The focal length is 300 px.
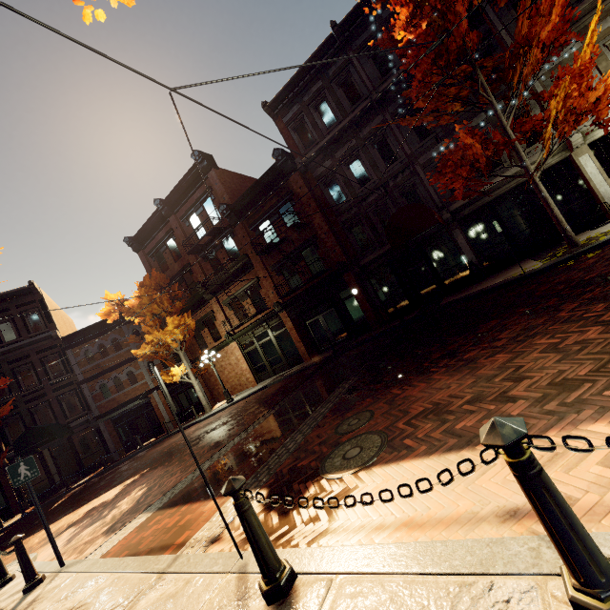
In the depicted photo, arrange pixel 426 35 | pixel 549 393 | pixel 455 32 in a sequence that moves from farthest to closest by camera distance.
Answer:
pixel 426 35, pixel 455 32, pixel 549 393

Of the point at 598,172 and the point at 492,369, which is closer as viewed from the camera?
the point at 492,369

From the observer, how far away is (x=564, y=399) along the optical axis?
299cm

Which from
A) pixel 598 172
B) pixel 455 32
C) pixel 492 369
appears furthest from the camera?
pixel 598 172

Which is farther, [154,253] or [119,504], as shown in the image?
[154,253]

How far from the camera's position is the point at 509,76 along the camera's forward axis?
33.9ft

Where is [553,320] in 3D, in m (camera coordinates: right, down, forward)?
(4.20, 0.27, 5.16)

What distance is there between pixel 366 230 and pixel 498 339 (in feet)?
39.3

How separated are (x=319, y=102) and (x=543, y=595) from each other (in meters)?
19.6

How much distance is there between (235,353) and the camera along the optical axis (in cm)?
2184

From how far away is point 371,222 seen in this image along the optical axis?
16.3 meters

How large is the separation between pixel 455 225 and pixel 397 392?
11599 millimetres

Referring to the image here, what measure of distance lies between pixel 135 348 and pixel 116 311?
4473mm

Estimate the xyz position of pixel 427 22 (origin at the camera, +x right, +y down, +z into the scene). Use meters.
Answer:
(3.58, -8.26, 8.91)

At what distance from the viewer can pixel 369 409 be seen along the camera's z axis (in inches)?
219

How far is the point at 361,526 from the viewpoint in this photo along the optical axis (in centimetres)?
273

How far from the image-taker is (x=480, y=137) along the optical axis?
9125mm

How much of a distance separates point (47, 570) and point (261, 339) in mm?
15620

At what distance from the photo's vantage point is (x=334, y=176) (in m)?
17.0

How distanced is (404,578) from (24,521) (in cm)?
2249

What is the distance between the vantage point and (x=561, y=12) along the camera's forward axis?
8430 millimetres

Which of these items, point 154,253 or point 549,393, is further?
point 154,253

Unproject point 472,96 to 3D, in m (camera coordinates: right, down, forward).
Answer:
(7.36, -9.16, 13.41)
